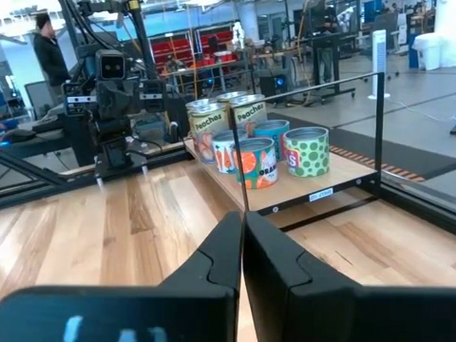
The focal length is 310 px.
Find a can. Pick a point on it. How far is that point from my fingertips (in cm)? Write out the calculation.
Where the fingertips would meet: pixel (242, 225), depth ≈ 10.9 cm
Can: pixel (306, 141), depth ≈ 43.7 cm
Forward = object depth − fingertip depth = 43.7 − 10.9 = 32.8 cm
Right of the fingertips ≈ 12.3 cm
Down from the fingertips ≈ -6.4 cm
Straight-line distance = √(forward² + right² + down²) = √(32.8² + 12.3² + (-6.4)²) = 35.6 cm
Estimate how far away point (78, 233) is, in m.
0.52
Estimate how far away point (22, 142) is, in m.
1.09
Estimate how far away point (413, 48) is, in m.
4.97
